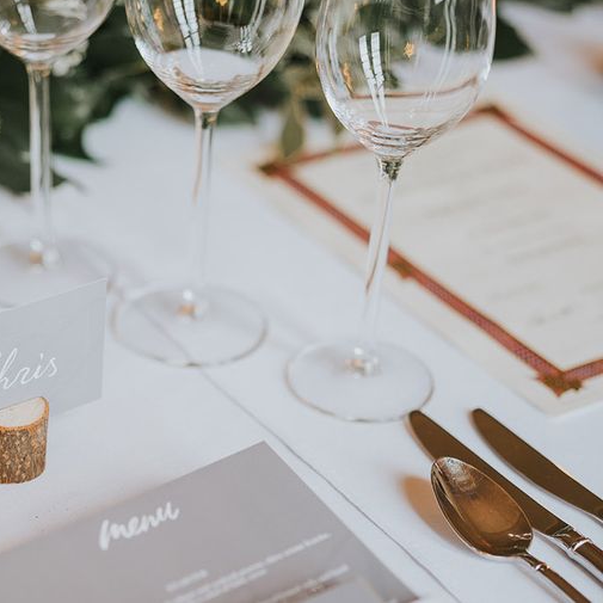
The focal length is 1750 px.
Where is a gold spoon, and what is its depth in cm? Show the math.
Pixel: (488, 517)
Edge pixels: (434, 465), (589, 602)
Span in the image = sqrt((589 - 434)^2 + (602 - 465)^2) = 207 px
Real span: about 8.0 cm
Distance = focal length * real span / span in the image = 1750 * 8.0 / 207 = 67.6 cm
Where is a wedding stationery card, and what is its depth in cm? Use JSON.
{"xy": [200, 547], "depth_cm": 64.4}
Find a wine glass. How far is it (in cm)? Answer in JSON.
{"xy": [210, 44], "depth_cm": 71.0}
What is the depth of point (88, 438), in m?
0.717
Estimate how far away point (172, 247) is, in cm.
86.0
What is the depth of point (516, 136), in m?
0.968
